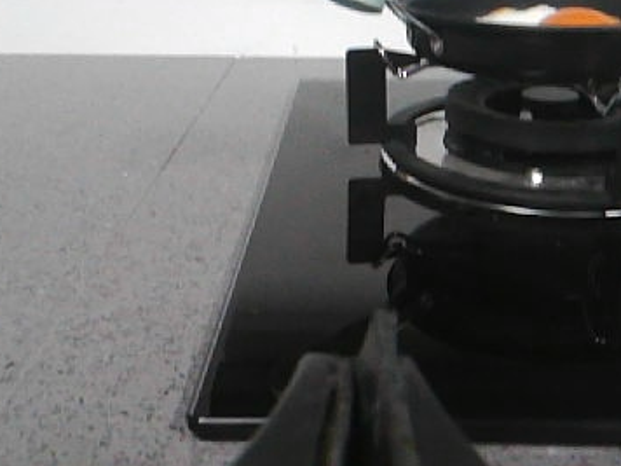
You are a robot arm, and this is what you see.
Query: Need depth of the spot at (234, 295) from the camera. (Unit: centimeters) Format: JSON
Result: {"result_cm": 33.1}
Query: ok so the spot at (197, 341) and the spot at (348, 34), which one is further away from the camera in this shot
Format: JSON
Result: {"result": "spot at (348, 34)"}
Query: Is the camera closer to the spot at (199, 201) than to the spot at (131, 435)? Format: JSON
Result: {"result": false}
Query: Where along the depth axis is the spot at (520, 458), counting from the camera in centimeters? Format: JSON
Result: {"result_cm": 24.1}
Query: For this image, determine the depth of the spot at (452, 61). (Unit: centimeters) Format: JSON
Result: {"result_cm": 39.0}
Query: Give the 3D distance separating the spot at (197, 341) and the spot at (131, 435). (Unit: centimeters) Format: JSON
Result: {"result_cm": 5.4}
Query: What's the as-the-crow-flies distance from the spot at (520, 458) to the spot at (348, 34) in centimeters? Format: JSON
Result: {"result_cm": 52.7}
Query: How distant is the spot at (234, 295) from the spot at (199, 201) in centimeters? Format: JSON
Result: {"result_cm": 10.6}
